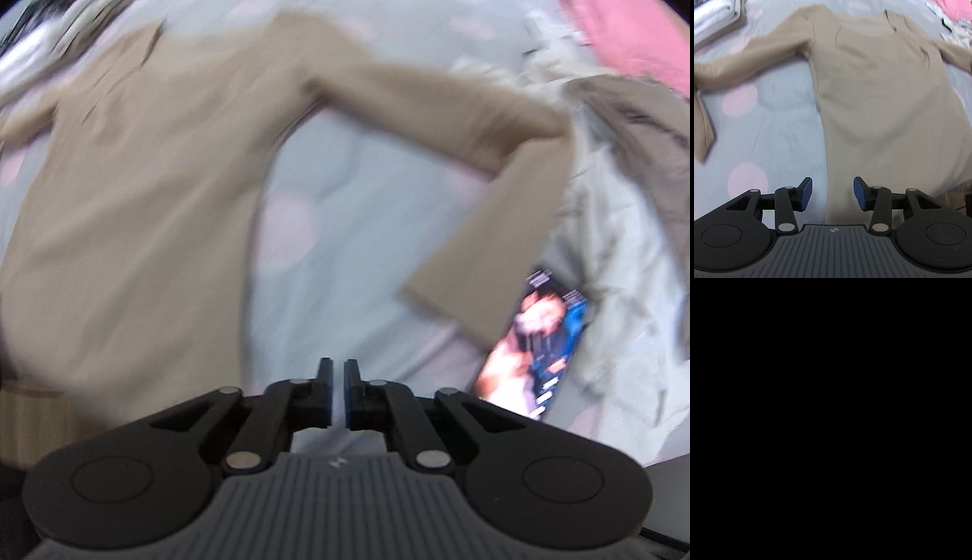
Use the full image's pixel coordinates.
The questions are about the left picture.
Comparing how far the glossy magazine seen at x=535, y=344 and the spot at x=161, y=428 are from the camera, the nearer is the spot at x=161, y=428.
Ranking the spot at x=317, y=475 and the spot at x=302, y=108 by depth, the farther comes out as the spot at x=302, y=108.
The actual distance between the glossy magazine seen at x=535, y=344 and the spot at x=95, y=206 is close to 40.5 cm.
The distance between the lens and the spot at x=153, y=271 is 22.3 cm.
